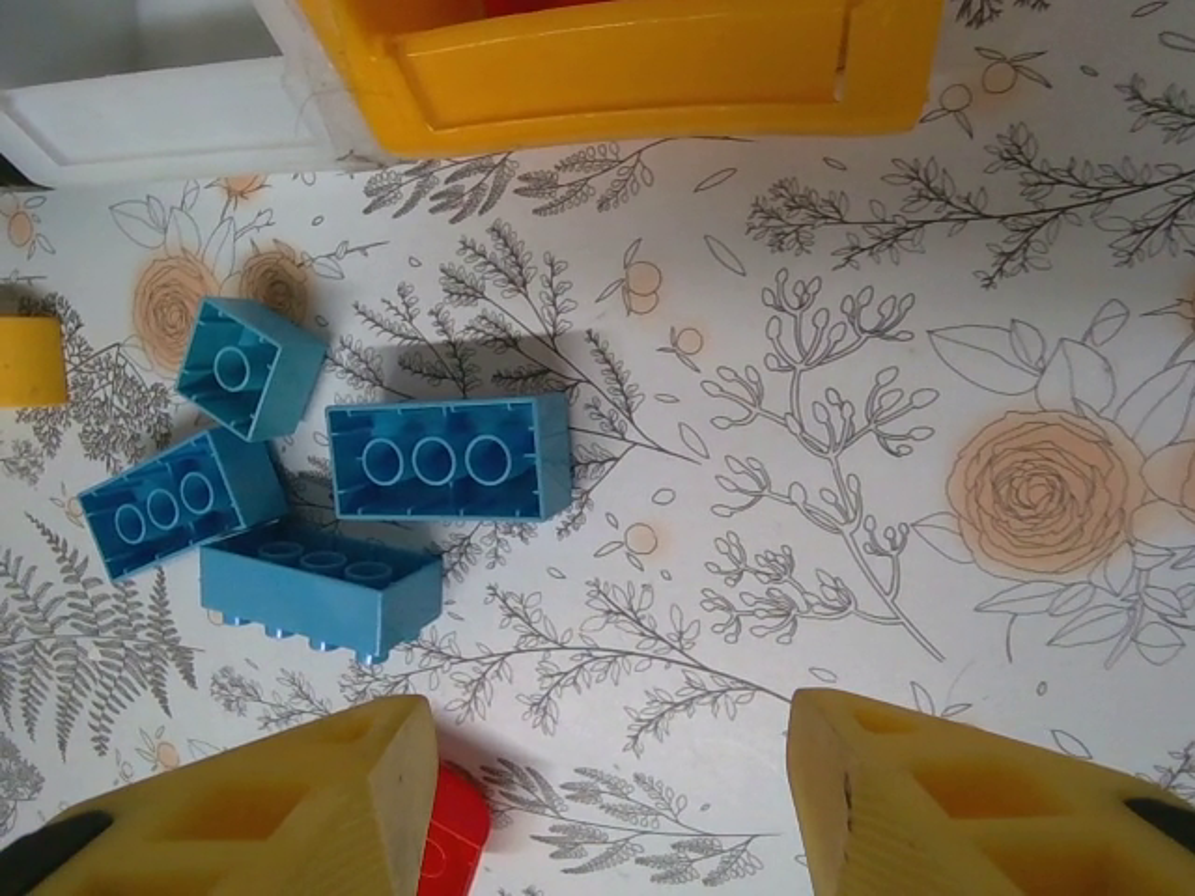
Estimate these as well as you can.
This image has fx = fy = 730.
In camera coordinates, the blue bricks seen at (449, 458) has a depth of 0.198 m.
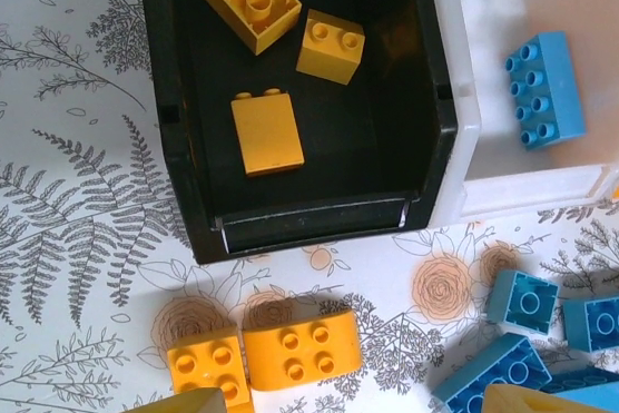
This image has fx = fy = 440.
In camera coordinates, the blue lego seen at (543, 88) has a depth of 0.258 m.
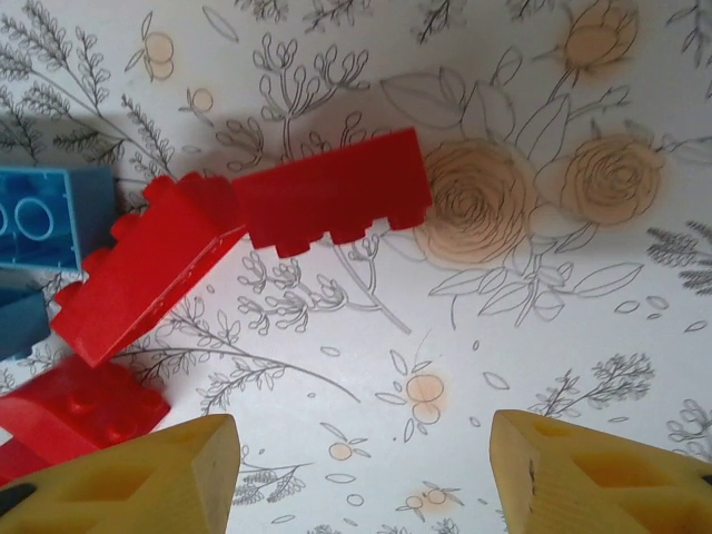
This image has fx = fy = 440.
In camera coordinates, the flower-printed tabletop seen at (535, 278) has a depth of 0.137 m.
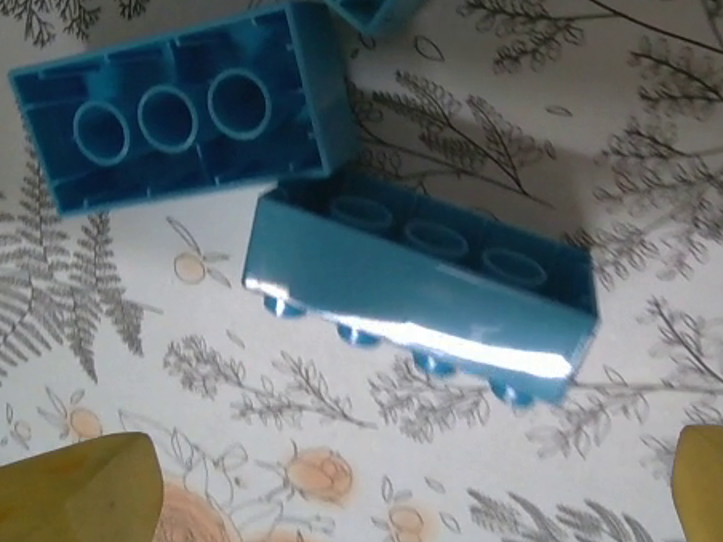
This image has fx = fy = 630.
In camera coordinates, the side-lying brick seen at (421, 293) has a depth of 0.110 m.
